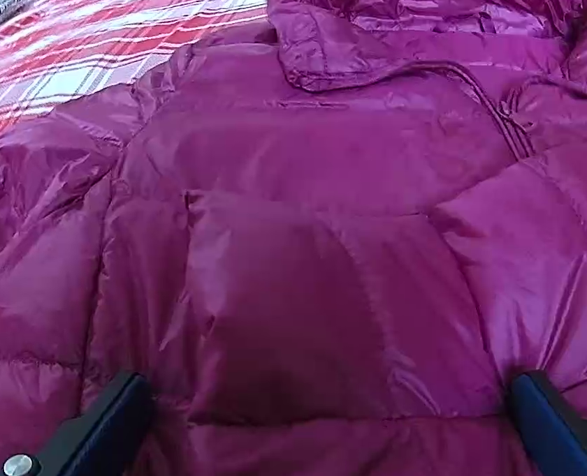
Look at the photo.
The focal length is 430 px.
Work out whether the spot at <342, 238> or the spot at <557, 77> is the more distant one.

The spot at <557, 77>

Work out whether the spot at <78, 318> or the spot at <214, 424> is the more distant one.

The spot at <78, 318>

Work out whether the spot at <89, 15> or the spot at <245, 338> is the more distant one.

The spot at <89, 15>

how far away is the spot at <300, 456> from the camera in this shot

Roughly 86 millimeters

Can you measure the spot at <214, 424> to the spot at <89, 15>?

Roughly 678 millimeters

Now find how far the spot at <557, 77> is from the spot at <78, 318>.

Roughly 251 millimeters

